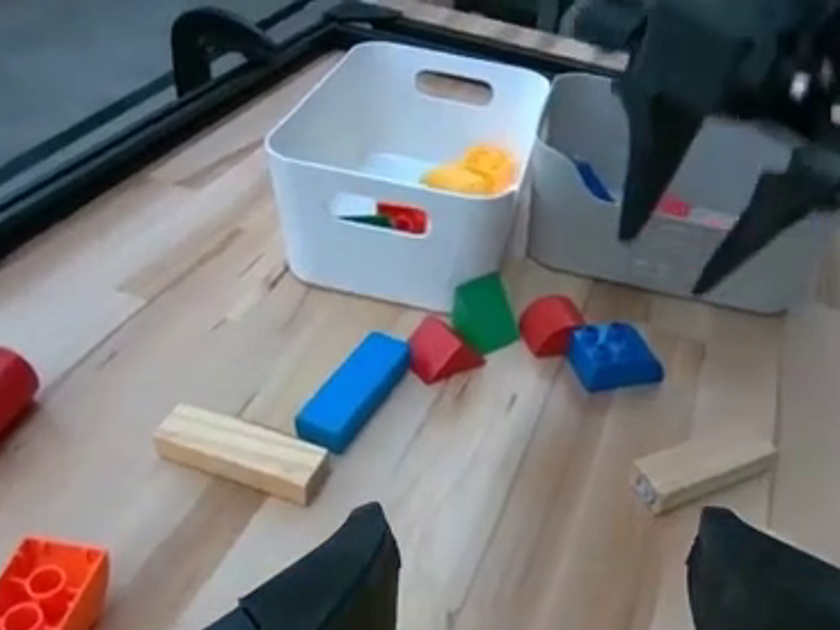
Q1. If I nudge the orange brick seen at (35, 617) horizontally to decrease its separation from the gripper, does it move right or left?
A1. right

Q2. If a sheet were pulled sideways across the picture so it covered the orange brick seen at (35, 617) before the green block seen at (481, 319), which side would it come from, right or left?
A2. left

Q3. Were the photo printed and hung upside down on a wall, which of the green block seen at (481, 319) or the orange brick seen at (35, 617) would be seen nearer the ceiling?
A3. the orange brick

